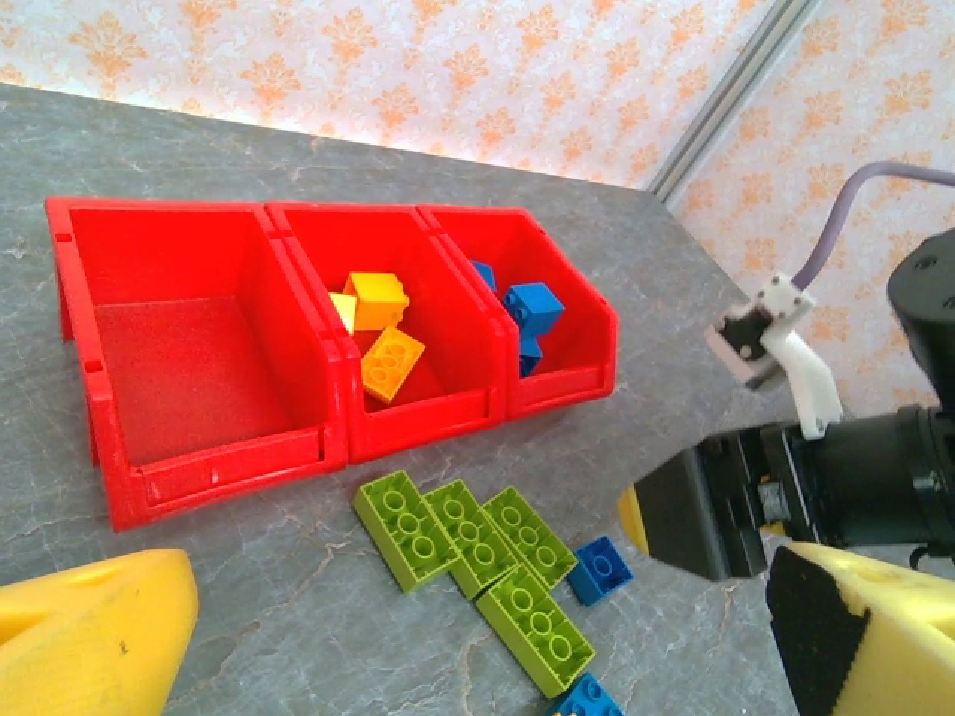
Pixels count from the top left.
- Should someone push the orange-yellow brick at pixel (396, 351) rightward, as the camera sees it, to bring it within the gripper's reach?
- Yes
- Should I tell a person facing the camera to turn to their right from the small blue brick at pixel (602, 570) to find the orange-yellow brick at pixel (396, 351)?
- Yes
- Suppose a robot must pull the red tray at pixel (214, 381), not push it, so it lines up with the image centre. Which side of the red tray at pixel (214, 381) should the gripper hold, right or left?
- Right
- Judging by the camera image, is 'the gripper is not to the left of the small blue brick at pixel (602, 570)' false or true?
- False
